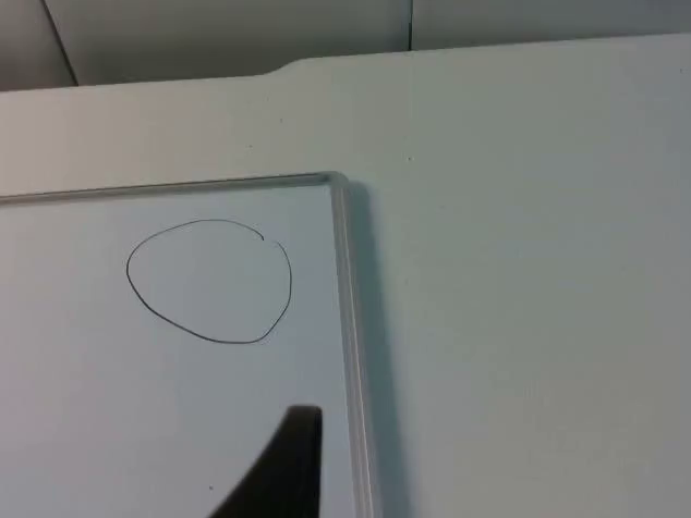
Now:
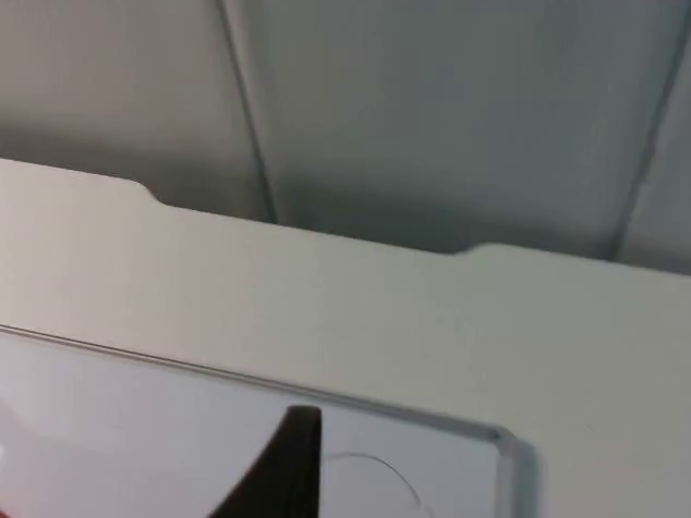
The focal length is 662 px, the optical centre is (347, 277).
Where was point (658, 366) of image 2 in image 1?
[460, 108]
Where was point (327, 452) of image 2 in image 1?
[167, 226]
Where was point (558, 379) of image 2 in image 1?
[376, 134]
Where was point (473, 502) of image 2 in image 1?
[318, 228]
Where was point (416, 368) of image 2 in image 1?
[244, 152]
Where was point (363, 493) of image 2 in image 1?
[210, 247]
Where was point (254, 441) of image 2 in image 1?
[87, 235]
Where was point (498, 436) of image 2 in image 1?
[329, 178]
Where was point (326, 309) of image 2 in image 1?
[142, 128]
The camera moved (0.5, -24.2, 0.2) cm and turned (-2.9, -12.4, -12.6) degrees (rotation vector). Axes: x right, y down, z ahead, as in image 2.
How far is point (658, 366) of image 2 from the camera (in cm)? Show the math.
Same point in image 1: (460, 108)
Lens distortion: small
Without the rotation = (460, 108) rotated by (2.9, 12.4, 12.6) degrees = (659, 107)
Parallax in y = 107 - 366 = -259 px
Pixels from centre = 107 - 277 = -170 px
Depth = (focal length * move down - pixels from centre * move ahead) / parallax = (662 * (-24.2) - (-170) * 0.2) / (-259) = (-16020.4 - (-34)) / (-259) = -15986.4 / (-259) = 61.7 cm
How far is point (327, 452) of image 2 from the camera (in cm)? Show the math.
Same point in image 1: (167, 226)
Lens distortion: small
Without the rotation = (167, 226) rotated by (2.9, 12.4, 12.6) degrees = (331, 173)
Parallax in y = 173 - 452 = -279 px
Pixels from centre = 173 - 277 = -104 px
Depth = (focal length * move down - pixels from centre * move ahead) / parallax = (662 * (-24.2) - (-104) * 0.2) / (-279) = (-16020.4 - (-20.8)) / (-279) = -15999.6 / (-279) = 57.3 cm
